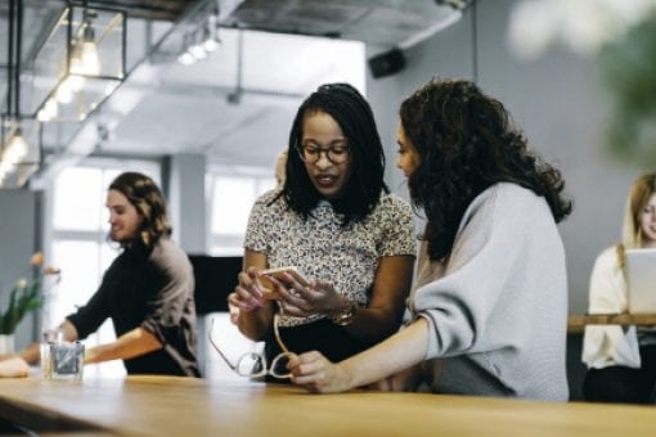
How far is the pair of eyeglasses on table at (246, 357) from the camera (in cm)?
192.6
